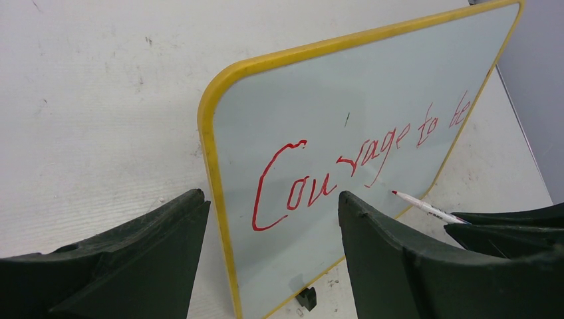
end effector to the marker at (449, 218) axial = 7 cm
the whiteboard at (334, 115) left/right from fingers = 4 cm to the right
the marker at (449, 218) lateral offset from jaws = 19 cm to the right
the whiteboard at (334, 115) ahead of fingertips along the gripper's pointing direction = 6 cm
